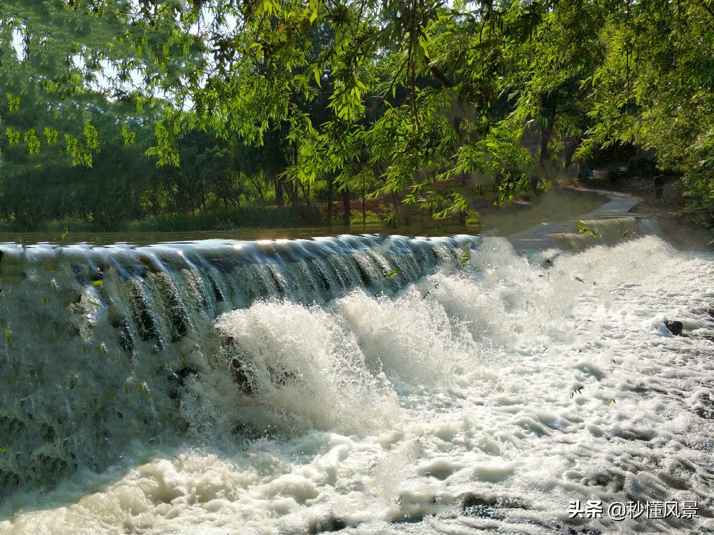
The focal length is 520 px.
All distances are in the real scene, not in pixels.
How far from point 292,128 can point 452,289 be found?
18.8 ft

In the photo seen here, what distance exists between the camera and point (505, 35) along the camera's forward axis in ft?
8.26

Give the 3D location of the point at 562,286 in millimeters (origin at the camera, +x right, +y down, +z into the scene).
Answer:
(4787, 445, 12217)

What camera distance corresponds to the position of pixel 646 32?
24.2 ft

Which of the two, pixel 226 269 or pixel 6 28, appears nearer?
pixel 6 28

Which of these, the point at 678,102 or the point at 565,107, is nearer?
the point at 678,102

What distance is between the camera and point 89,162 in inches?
248

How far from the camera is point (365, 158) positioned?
2400 cm

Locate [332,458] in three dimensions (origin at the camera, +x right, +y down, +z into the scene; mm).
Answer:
(-220, 1714, 4680)

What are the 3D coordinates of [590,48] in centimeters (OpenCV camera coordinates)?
(332, -311, 744)

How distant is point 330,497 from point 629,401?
363 cm

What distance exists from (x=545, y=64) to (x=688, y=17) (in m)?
3.23

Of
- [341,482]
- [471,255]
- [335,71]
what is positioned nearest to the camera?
[335,71]

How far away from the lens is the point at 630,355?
24.4ft

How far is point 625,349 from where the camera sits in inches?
303

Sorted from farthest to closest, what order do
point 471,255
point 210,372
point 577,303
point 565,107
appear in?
point 565,107
point 471,255
point 577,303
point 210,372

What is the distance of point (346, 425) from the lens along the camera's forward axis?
17.6 ft

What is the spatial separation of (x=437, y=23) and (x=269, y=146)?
904 inches

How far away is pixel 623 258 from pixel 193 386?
45.2 ft

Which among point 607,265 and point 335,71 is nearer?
point 335,71

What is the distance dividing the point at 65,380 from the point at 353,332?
12.2ft

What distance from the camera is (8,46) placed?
26.4 feet

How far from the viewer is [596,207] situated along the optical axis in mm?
25807
